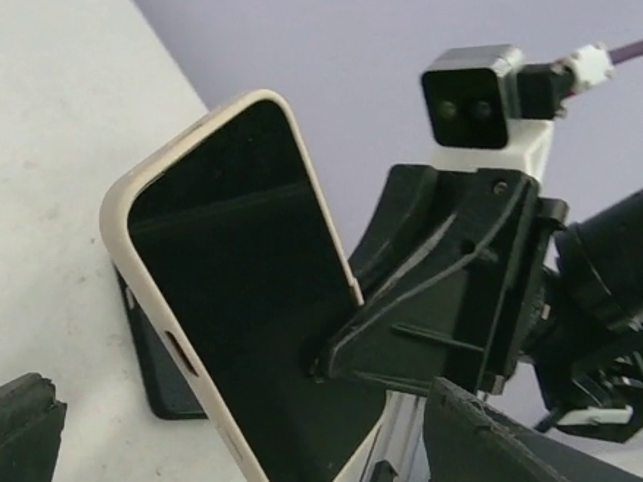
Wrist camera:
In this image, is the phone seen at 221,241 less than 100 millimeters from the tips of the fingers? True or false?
true
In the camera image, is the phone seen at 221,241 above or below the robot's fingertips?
above
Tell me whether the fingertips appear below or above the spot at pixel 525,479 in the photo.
above
